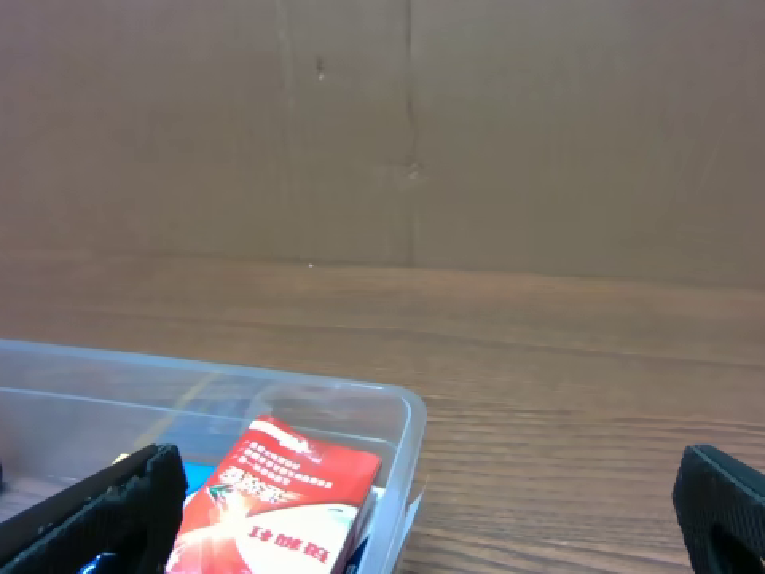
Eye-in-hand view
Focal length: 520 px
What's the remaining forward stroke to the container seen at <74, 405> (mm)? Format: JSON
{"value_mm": 180}
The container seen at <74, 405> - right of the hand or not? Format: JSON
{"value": false}
